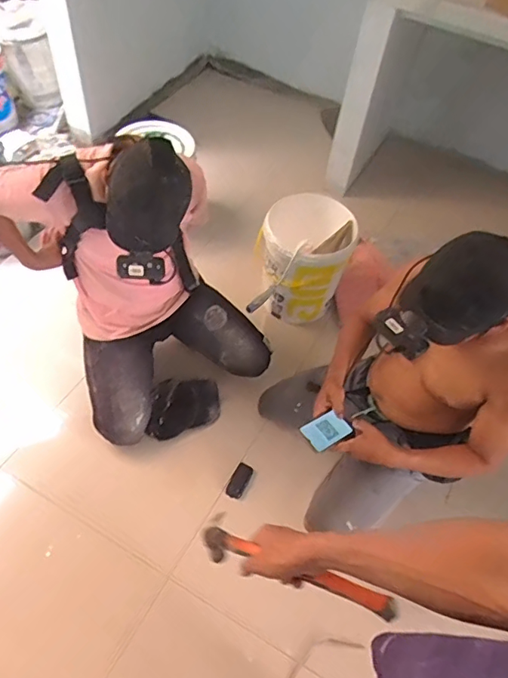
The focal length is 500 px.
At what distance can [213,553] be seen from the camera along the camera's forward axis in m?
0.715

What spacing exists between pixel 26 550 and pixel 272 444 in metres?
0.759

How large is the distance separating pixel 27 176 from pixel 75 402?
1344 millimetres

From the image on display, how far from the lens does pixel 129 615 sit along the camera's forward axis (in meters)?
1.358

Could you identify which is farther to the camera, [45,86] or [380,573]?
[45,86]

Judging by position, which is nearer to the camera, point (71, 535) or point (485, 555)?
point (485, 555)

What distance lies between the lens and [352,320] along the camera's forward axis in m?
1.344

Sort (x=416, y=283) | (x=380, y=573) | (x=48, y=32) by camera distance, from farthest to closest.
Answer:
(x=48, y=32) → (x=416, y=283) → (x=380, y=573)

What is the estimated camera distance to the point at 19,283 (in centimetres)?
194.4

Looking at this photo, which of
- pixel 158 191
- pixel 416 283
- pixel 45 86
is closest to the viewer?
pixel 416 283

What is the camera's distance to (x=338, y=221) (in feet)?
5.466

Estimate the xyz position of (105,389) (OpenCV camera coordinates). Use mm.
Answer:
(-425, 146, 1432)

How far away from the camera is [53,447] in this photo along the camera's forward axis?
2.233 meters

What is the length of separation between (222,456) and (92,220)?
819 mm

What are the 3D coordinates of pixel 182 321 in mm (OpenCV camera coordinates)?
(-220, -54, 1546)

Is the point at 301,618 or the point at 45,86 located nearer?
the point at 301,618

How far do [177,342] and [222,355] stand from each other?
156 millimetres

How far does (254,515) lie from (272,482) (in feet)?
0.355

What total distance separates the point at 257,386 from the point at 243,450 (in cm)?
21.0

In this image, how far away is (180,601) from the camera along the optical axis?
128.5cm

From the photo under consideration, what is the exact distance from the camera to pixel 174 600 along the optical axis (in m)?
1.286

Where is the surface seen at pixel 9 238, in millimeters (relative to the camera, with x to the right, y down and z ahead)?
(-606, -249, 1252)

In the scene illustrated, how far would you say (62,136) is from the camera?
2464 millimetres
